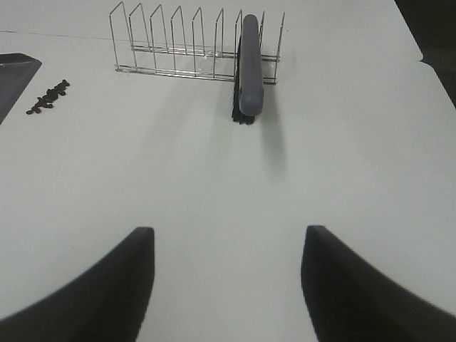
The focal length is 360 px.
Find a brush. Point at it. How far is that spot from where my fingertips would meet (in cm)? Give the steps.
Where the fingertips would meet: pixel (228, 251), depth ≈ 12.0 cm
Brush: pixel (249, 64), depth ≈ 43.7 cm
Ahead = object depth - fingertip depth = 43.7 - 12.0 = 31.7 cm
Right of the fingertips ≈ 2.5 cm
Down from the fingertips ≈ -14.7 cm
Total distance = √(ahead² + right² + down²) = √(31.7² + 2.5² + (-14.7)²) = 35.0 cm
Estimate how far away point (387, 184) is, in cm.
47.2
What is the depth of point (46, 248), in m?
0.398
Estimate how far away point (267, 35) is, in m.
0.768
